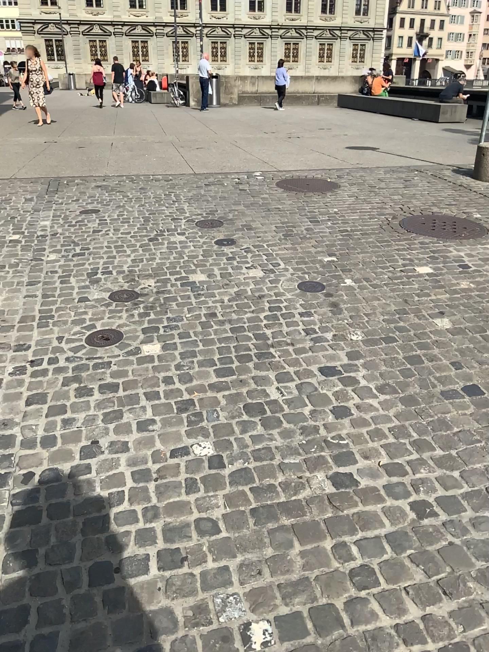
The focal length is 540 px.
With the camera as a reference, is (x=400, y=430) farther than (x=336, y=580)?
Yes

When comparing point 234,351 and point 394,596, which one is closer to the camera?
point 394,596

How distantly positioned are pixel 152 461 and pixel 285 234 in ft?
9.08

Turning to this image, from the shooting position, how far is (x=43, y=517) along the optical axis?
6.14 ft

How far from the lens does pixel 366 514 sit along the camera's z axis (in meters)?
1.89

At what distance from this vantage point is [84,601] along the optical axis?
1.60 m

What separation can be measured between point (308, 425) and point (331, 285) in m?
1.47

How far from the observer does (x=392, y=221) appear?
4.83m

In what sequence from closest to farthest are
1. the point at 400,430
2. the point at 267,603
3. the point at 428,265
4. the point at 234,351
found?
the point at 267,603
the point at 400,430
the point at 234,351
the point at 428,265

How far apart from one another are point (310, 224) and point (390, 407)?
2.61m

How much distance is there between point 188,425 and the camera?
7.60 ft

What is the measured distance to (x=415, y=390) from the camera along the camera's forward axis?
254 cm

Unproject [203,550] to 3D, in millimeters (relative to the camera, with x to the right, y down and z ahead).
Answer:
(-129, 749, 1757)

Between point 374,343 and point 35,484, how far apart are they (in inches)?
70.8

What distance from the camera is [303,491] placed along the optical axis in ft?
6.53

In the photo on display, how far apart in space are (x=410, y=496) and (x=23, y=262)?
3.07m

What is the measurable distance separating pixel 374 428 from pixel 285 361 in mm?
623

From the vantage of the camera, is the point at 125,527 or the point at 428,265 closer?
the point at 125,527

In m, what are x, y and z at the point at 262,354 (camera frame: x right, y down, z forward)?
(0.10, 0.18, 2.83)

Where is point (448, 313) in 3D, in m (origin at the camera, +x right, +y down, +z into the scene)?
(1.22, -0.03, 3.23)

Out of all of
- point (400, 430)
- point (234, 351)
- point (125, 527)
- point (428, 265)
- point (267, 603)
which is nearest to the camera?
point (267, 603)

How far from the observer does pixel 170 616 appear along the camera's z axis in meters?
1.56

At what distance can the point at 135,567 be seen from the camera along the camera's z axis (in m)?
1.70
